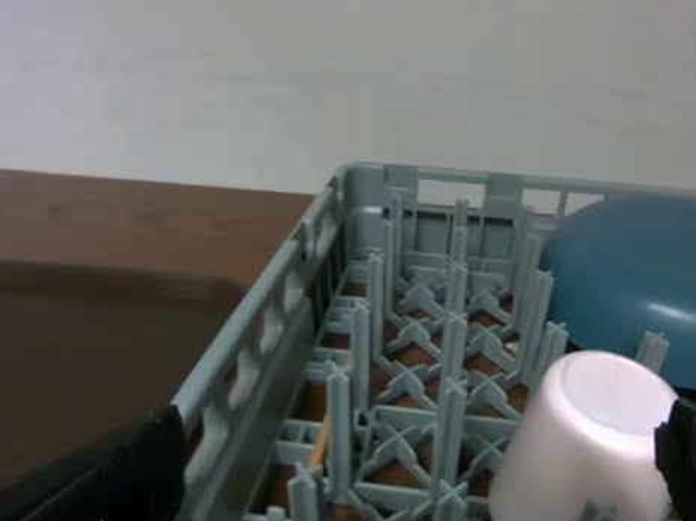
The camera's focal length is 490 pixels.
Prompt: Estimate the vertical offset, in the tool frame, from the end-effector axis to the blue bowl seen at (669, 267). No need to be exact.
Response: Shift 6 cm down.

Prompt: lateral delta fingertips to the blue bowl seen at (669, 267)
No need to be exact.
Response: That's 16 cm right.

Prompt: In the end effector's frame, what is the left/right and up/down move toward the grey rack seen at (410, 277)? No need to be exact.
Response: Go 1 cm left and 13 cm down.

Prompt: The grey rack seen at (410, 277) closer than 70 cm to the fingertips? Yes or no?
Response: yes

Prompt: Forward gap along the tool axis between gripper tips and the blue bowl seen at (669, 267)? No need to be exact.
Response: Close to 21 cm.

